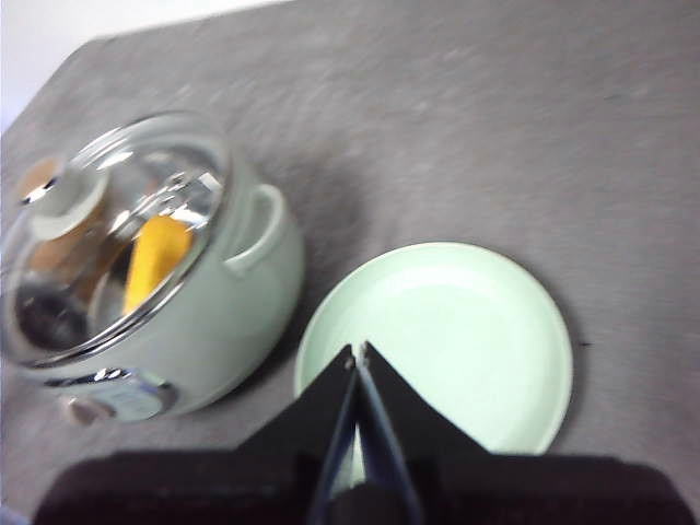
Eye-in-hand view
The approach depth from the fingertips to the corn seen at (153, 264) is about 28 centimeters.
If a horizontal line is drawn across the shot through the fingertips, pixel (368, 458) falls below it.
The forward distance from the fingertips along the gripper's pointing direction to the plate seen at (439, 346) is 22 centimeters.
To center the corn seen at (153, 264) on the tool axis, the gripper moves 18 centimeters to the left and 8 centimeters down.
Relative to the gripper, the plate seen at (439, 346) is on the right.
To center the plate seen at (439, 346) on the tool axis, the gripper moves 6 centimeters to the right and 13 centimeters down.
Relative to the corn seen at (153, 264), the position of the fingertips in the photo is lower.
